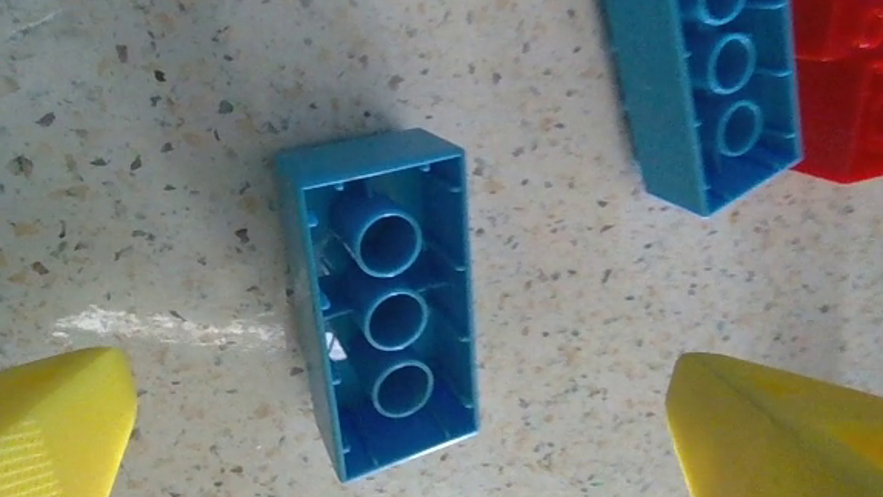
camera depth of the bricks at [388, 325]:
4.6 inches.
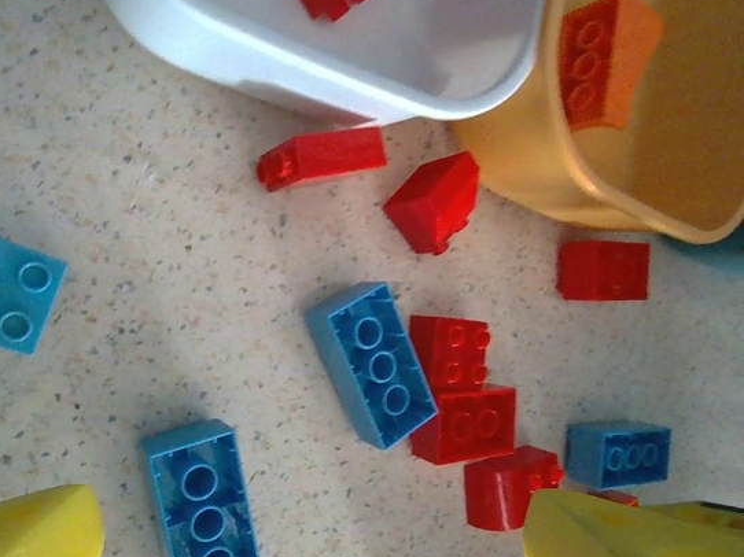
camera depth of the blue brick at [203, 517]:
7.7 inches.
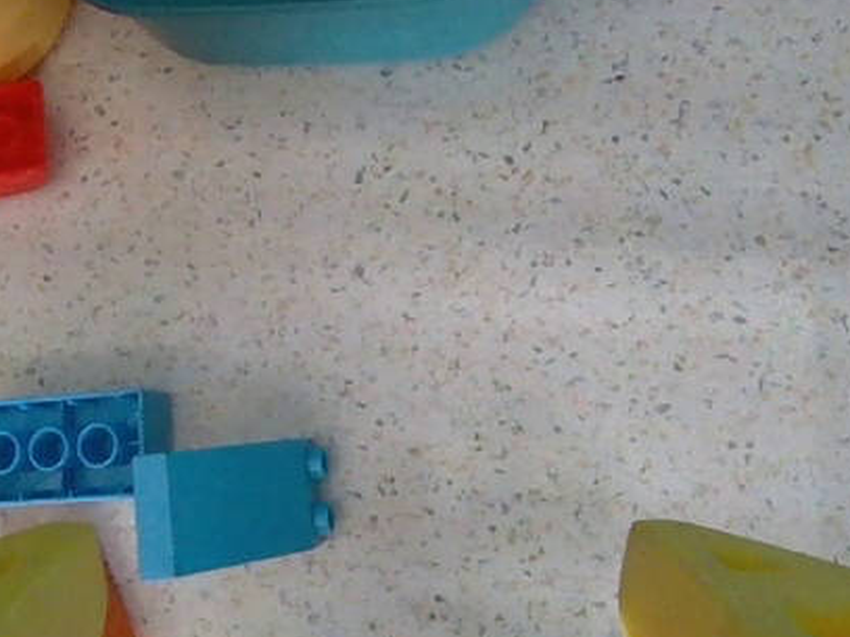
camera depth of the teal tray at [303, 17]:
8.6 inches.
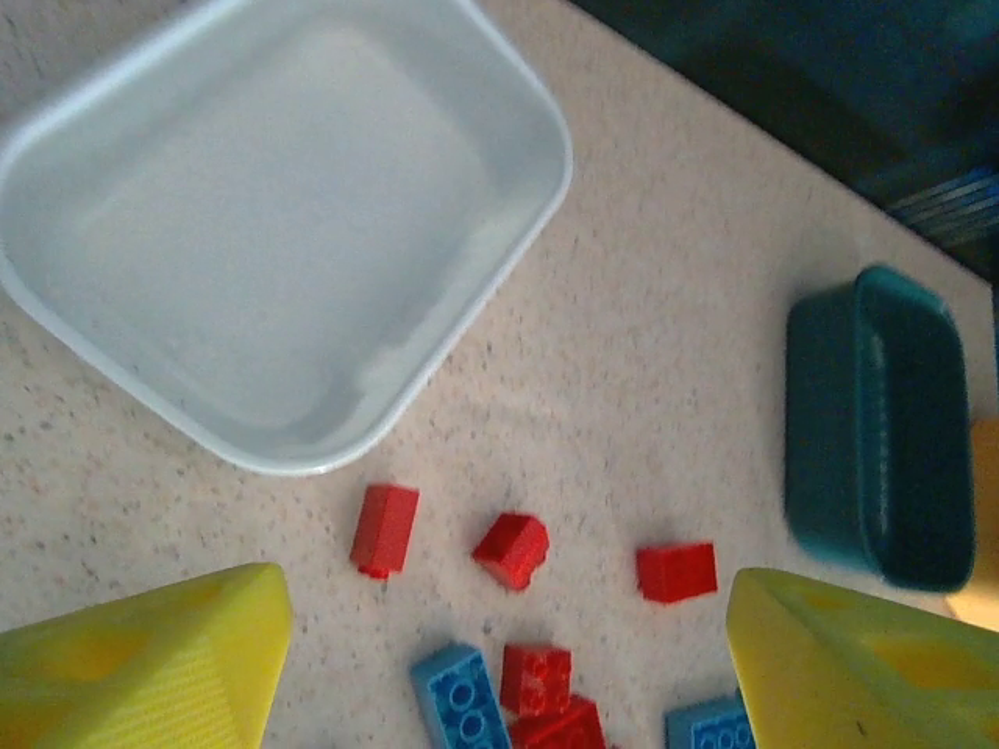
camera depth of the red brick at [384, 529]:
10.9 inches.
